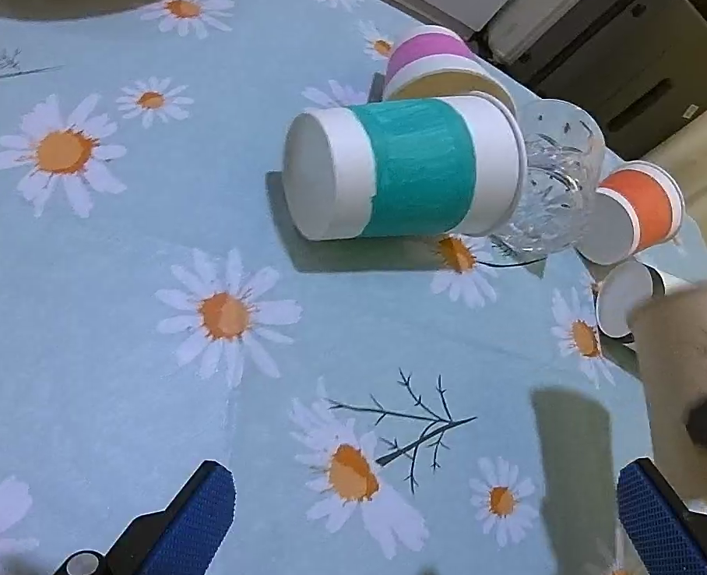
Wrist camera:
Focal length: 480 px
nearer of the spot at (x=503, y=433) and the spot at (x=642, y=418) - The spot at (x=503, y=433).
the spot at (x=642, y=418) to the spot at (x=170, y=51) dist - 370 millimetres.
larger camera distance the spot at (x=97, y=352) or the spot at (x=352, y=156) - The spot at (x=352, y=156).
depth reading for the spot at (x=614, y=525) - 217 millimetres.
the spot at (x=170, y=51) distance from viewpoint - 228 millimetres.
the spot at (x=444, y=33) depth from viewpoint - 262 millimetres.
